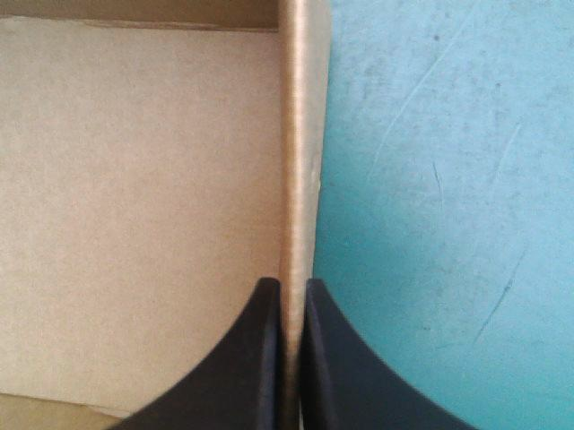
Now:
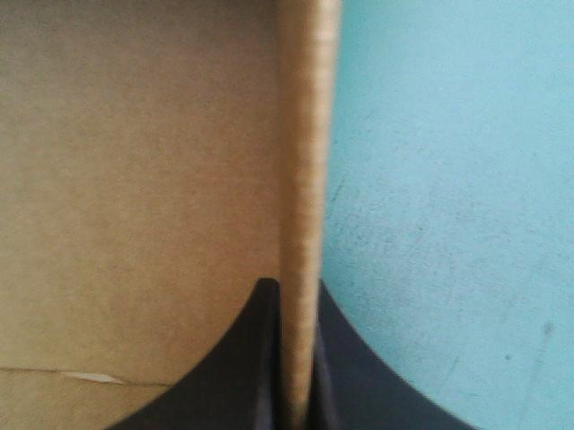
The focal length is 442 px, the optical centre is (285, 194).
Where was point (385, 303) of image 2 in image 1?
[373, 198]
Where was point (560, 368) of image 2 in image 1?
out of view
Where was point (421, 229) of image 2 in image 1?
[443, 42]
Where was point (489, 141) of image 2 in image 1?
out of view
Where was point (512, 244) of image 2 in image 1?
out of view
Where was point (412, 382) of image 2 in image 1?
[425, 330]
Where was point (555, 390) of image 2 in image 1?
out of view
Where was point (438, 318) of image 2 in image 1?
[474, 216]
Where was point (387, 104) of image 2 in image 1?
out of view
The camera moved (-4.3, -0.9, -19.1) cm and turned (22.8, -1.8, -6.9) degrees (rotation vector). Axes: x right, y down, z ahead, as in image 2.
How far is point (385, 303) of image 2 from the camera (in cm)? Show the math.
Match in image 1: (373, 198)
Lens distortion: small
Without the rotation = (373, 198) rotated by (-22.8, 1.8, 6.9) degrees = (384, 398)
Shift in y = 398 − 303 = 95 px
Pixels from centre = 398 − 194 = 204 px
Depth = (focal length × move down − pixels from centre × move ahead) ÷ shift = (442 × (-0.9) − 204 × (-19.1)) ÷ 95 = (-397.8 − (-3896.4)) ÷ 95 = 3498.6 ÷ 95 = 36.8 cm
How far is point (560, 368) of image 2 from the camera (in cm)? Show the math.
Match in image 1: out of view, so can't triangulate
Depth ≈ 33.0 cm
